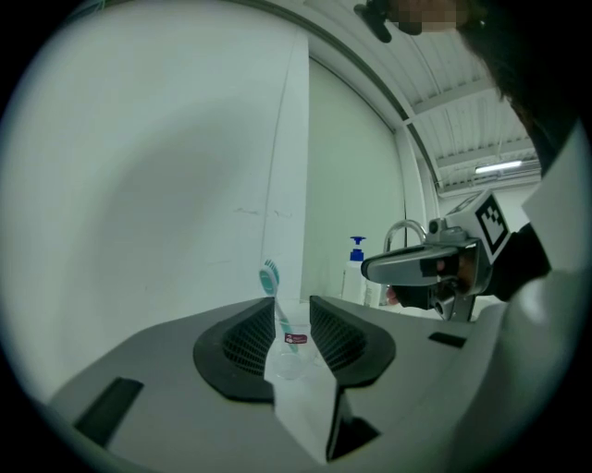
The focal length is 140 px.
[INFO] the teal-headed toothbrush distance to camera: 10.3 in
